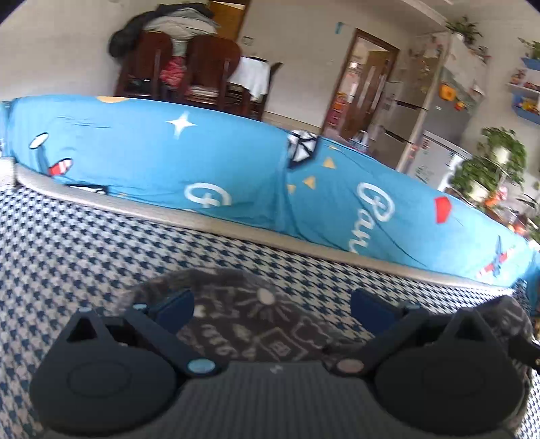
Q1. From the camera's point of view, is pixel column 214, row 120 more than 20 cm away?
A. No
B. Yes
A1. B. Yes

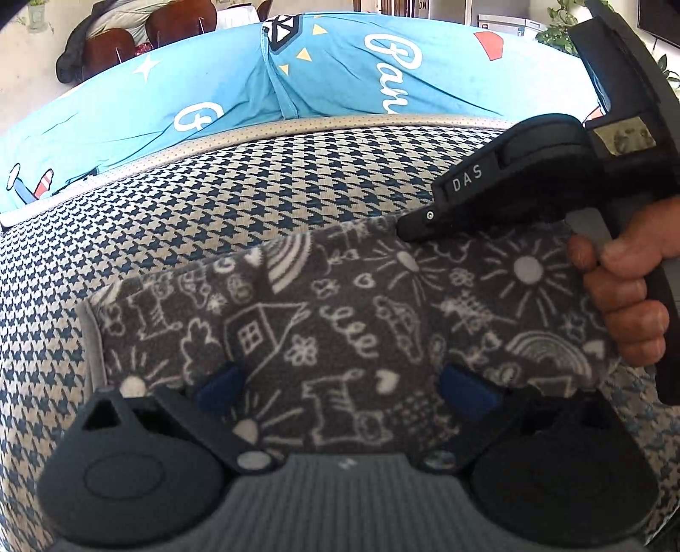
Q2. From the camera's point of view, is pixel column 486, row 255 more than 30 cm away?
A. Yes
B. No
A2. B. No

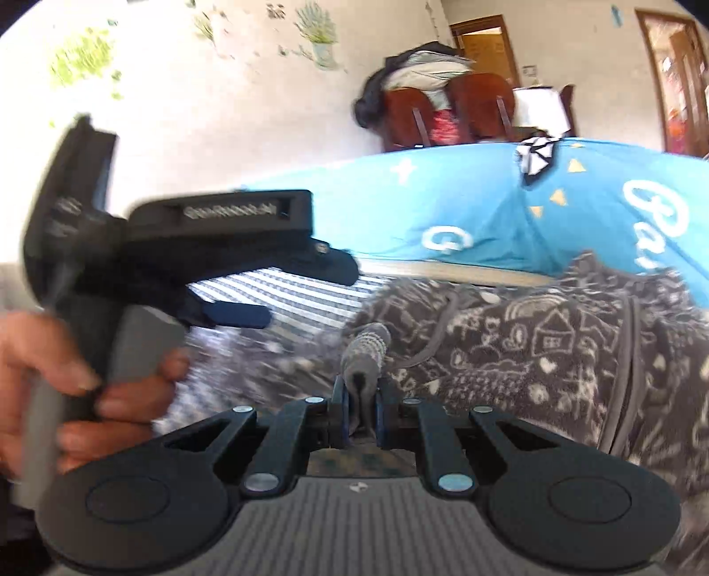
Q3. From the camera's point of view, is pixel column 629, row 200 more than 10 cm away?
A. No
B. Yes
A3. B. Yes

